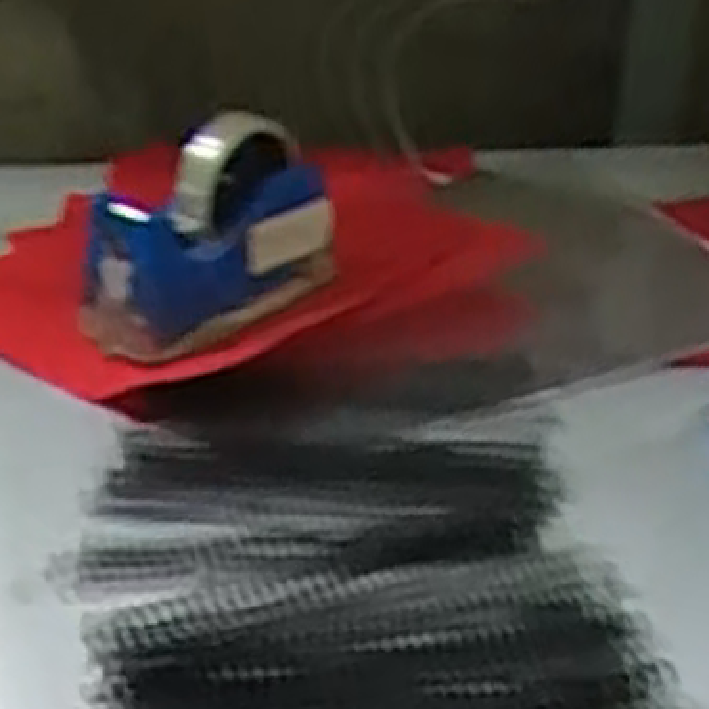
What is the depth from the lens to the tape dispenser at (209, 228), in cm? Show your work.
Edge pixels: (80, 320), (323, 176)
Physical size across the view ≈ 16.0 cm
Size in the image = sqrt((323 - 80)^2 + (320 - 176)^2) = 282 px
Focal length ≈ 1350 px
Depth = focal length * physical size / size in the image = 1350 * 16.0 / 282 = 76.6 cm
